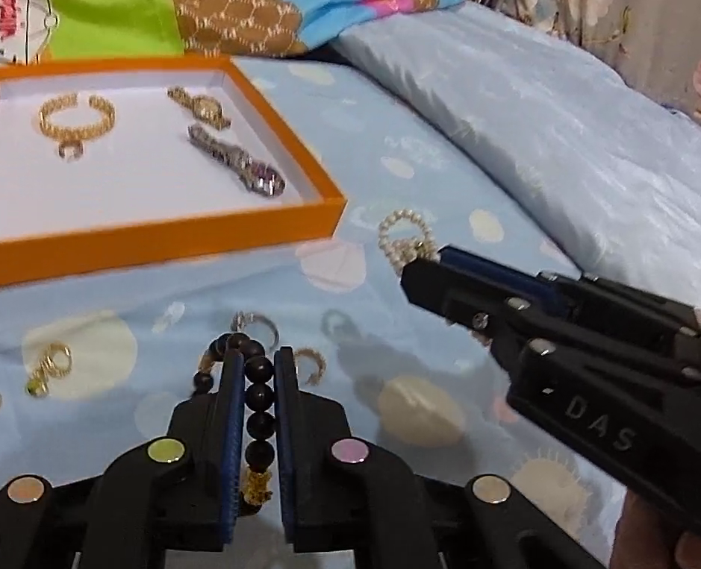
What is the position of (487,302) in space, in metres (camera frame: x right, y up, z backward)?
(0.047, -0.007, -0.151)

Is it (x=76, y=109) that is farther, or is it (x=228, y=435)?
(x=76, y=109)

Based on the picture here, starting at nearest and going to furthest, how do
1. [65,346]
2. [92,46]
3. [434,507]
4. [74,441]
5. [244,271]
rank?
[434,507], [74,441], [65,346], [244,271], [92,46]

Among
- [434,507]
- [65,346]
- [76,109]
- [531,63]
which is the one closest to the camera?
[434,507]

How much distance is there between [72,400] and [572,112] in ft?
2.270

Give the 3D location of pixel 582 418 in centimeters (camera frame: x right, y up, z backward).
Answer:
(5.6, -3.2, -9.6)

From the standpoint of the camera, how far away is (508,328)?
0.434 ft

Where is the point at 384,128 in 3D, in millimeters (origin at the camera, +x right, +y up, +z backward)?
(35, 146, -419)

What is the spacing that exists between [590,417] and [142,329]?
7.35 inches

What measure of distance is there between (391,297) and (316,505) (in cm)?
19.9

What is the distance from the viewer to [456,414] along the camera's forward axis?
0.769ft

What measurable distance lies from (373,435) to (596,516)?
0.508ft

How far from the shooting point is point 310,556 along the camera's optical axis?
163 mm

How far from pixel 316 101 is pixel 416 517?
16.01 inches

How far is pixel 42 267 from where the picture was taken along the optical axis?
0.601 feet

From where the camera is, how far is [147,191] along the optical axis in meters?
0.260

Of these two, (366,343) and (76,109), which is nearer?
(366,343)

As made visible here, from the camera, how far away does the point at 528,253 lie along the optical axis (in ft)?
1.186

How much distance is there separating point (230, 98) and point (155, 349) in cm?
25.4

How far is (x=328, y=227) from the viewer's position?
11.03 inches

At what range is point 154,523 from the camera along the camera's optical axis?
0.201 ft

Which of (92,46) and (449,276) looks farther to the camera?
(92,46)

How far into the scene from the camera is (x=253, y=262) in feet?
0.823
